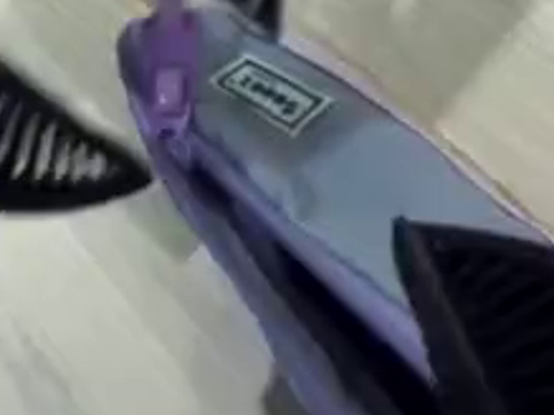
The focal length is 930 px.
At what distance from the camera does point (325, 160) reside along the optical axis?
0.875 feet

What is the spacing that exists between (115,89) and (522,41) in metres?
0.167

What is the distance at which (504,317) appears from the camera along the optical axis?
149mm

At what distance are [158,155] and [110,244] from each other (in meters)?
0.122

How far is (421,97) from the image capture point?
342mm

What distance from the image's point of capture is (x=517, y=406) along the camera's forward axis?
0.436ft

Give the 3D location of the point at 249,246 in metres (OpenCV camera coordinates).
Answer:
(-0.008, 0.011, 0.267)

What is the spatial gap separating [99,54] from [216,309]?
0.124m

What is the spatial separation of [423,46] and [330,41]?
0.036m

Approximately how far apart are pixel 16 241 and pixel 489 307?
29.3 cm

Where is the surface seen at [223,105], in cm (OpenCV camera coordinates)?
(-1.6, -3.1, 27.6)

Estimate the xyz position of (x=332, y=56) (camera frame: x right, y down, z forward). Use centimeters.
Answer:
(2.1, -5.8, 35.6)

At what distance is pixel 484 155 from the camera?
0.331 metres

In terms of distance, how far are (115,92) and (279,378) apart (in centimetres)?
13.9

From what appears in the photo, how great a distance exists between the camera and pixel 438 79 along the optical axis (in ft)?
1.116

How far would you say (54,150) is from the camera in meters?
0.263

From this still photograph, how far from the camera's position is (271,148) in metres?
0.267

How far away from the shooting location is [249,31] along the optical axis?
0.303 metres
